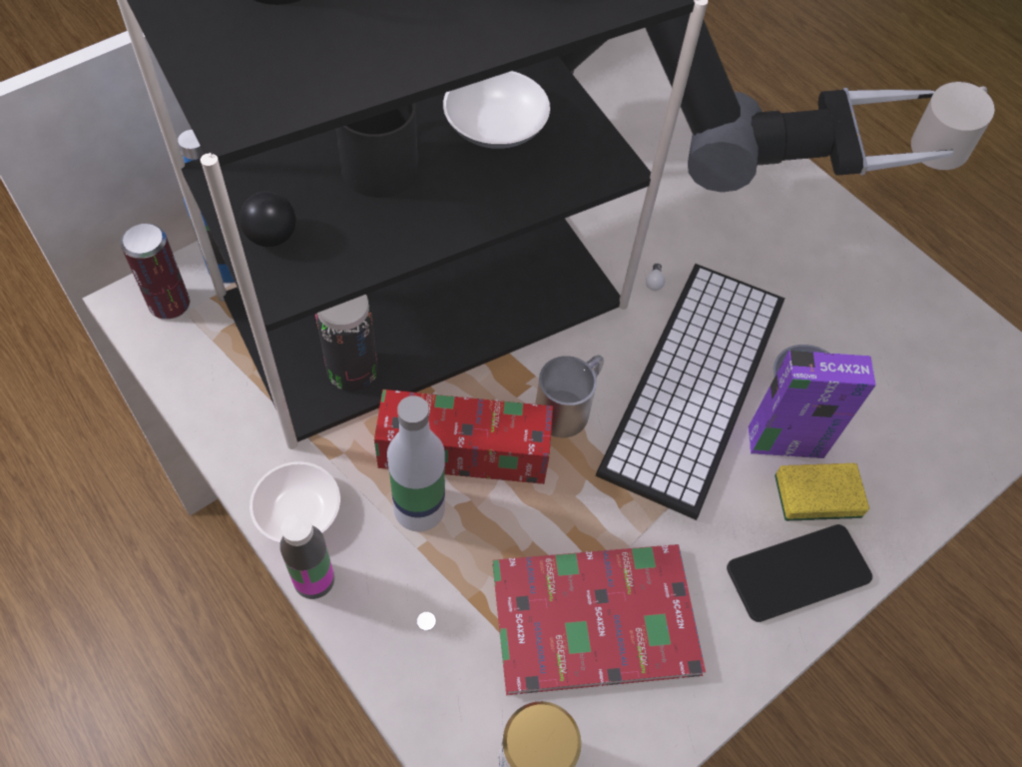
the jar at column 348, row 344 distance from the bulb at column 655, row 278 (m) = 0.44
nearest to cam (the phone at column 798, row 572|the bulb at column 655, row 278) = phone
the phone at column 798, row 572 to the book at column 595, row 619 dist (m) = 0.25
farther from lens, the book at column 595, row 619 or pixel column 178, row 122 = pixel column 178, row 122
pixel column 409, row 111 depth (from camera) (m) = 1.04
